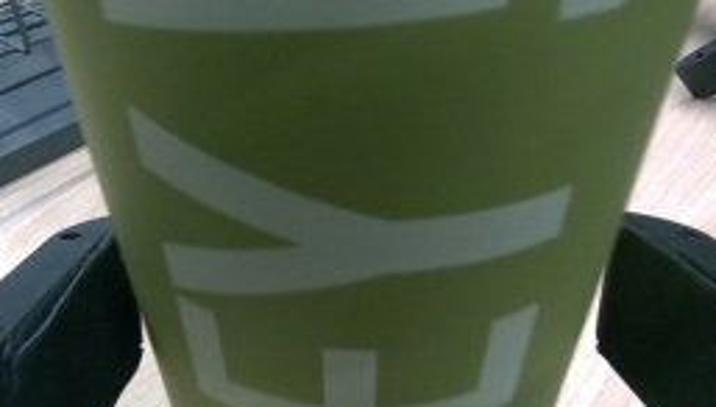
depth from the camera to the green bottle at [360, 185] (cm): 4.9
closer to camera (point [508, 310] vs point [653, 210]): point [508, 310]
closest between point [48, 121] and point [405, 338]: point [405, 338]
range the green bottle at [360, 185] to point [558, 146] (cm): 1.7
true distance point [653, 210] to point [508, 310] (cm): 19.2
